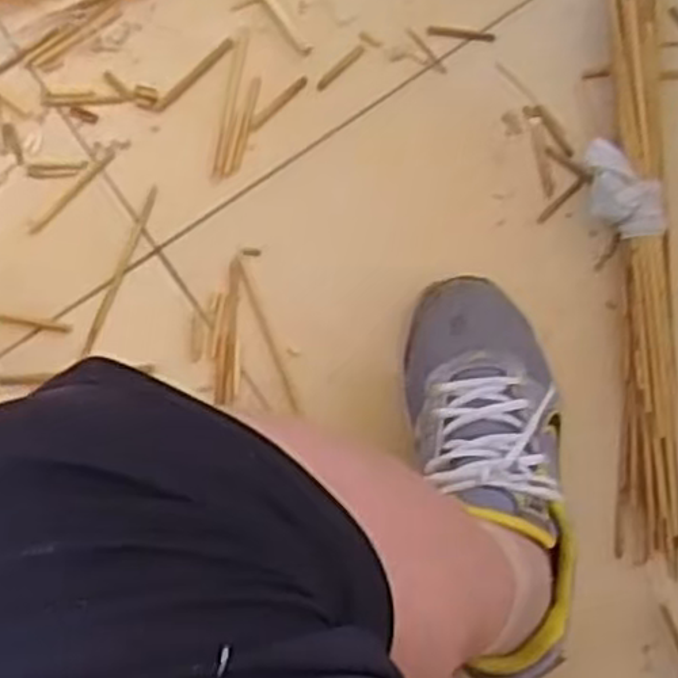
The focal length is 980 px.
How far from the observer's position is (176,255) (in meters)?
0.645

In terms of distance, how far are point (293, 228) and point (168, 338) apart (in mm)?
107

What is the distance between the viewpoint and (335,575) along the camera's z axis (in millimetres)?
258

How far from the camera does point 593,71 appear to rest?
0.649 m

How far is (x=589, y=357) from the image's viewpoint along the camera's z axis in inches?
25.27

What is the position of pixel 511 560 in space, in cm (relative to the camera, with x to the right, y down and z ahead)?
(8.6, 11.1, 48.6)

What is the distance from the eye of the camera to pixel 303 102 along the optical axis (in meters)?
0.650

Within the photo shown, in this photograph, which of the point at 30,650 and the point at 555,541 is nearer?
the point at 30,650

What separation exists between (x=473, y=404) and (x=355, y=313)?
0.108m

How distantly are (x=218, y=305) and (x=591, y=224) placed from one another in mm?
251

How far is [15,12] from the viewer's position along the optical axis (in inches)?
25.65

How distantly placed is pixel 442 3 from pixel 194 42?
16.4cm

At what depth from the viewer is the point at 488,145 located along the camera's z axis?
0.647m

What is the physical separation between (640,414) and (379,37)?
0.979 feet

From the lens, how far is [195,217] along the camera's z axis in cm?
64.7

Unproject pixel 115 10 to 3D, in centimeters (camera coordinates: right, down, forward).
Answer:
(-14.4, -21.3, 65.4)

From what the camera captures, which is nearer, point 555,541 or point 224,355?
point 555,541

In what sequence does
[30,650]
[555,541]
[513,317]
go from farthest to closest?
[513,317], [555,541], [30,650]

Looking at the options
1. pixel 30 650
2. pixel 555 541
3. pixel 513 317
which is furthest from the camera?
pixel 513 317

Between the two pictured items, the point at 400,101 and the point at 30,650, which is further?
the point at 400,101

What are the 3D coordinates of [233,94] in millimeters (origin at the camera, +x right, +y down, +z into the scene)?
(-68, -159, 650)

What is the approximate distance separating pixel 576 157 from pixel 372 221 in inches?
5.53

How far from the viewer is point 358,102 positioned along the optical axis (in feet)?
2.131
